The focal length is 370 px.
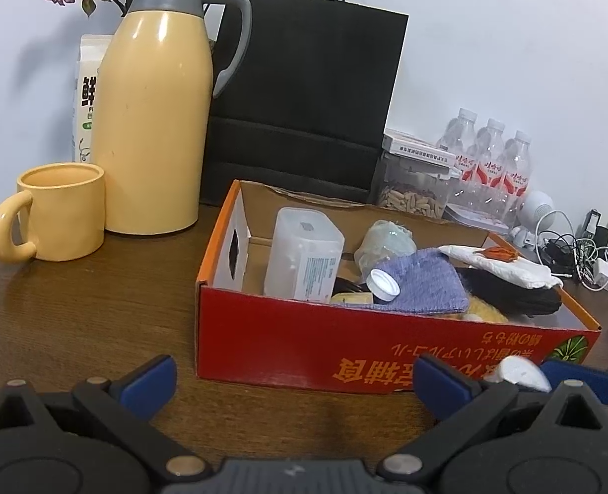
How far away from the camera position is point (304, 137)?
504 mm

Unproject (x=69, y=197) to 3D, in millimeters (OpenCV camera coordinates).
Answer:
(-215, -49, 291)

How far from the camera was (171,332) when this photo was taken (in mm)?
259

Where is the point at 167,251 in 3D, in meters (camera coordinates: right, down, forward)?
(-0.144, 0.004, 0.373)

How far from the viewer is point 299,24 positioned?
0.449 m

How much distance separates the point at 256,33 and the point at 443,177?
33.2 centimetres

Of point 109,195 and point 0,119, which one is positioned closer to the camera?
point 109,195

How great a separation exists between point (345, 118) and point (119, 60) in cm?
30.5

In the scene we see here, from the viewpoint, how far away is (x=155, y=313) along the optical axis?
274 mm

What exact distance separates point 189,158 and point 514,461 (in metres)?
0.409

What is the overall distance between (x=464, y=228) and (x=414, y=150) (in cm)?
12.1

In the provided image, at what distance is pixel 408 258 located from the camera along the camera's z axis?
33.7 centimetres

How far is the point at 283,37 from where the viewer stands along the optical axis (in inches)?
17.97

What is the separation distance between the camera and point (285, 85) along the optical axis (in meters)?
0.481

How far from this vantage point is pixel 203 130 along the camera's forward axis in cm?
40.8

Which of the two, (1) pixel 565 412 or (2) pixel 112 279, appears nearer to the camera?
(1) pixel 565 412

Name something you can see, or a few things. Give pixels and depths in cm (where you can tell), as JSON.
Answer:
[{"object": "brown wooden table", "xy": [50, 313], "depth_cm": 24.2}, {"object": "blue knitted cloth", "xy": [428, 283], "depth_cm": 28.0}, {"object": "clear plastic container", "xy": [304, 258]}]

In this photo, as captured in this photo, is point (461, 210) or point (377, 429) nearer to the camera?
point (377, 429)
